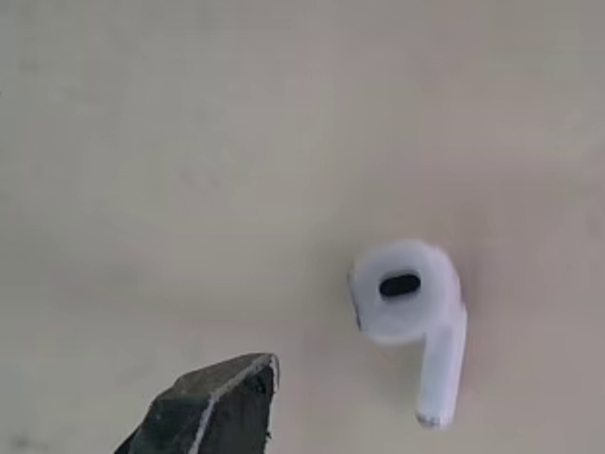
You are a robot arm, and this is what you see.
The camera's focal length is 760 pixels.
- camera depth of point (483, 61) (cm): 11
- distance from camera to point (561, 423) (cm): 11
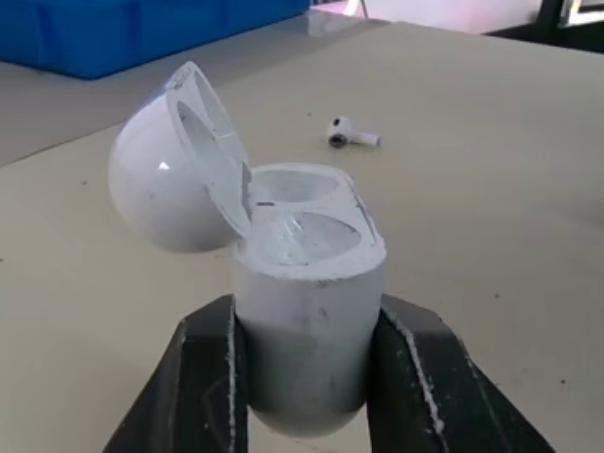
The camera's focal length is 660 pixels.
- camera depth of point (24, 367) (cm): 18
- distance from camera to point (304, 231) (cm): 9
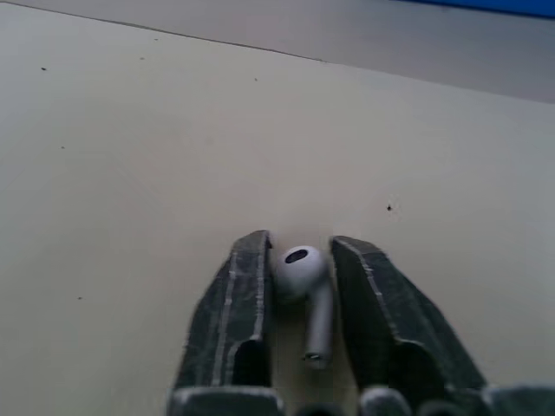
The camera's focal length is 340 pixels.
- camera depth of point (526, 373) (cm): 8
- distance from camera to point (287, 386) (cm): 8
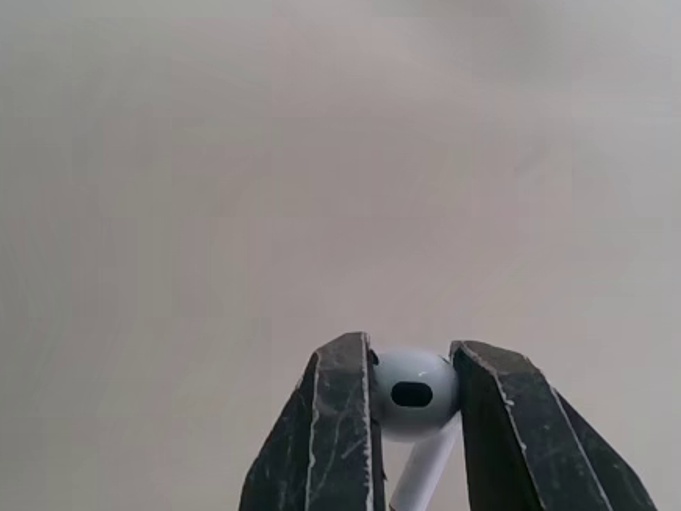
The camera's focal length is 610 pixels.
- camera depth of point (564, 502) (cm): 6
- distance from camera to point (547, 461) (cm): 6
